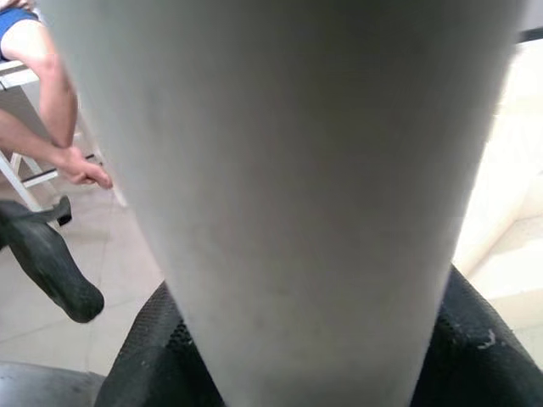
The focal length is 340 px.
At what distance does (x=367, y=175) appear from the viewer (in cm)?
4.5

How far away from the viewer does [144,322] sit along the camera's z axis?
0.207ft

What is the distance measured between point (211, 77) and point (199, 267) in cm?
3.0

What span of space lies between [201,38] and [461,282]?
0.211 feet

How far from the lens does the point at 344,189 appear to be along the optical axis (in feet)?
0.150

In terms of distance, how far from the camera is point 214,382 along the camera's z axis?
6.3cm

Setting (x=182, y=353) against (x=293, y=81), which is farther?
(x=182, y=353)

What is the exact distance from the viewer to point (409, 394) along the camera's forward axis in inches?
2.43

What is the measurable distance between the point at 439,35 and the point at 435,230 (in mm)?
27

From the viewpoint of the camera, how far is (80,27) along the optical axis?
41 mm

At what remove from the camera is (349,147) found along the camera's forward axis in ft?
0.142

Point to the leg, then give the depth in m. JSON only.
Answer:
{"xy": [56, 97], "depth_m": 0.909}

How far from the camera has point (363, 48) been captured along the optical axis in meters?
0.038

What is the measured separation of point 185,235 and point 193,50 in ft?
0.089

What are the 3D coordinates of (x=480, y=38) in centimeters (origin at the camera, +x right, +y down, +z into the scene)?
(2.4, -1.8, 3.9)

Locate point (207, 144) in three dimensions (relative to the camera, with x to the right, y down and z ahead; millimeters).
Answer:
(-8, -7, 45)

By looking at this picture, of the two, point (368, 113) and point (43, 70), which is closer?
point (368, 113)
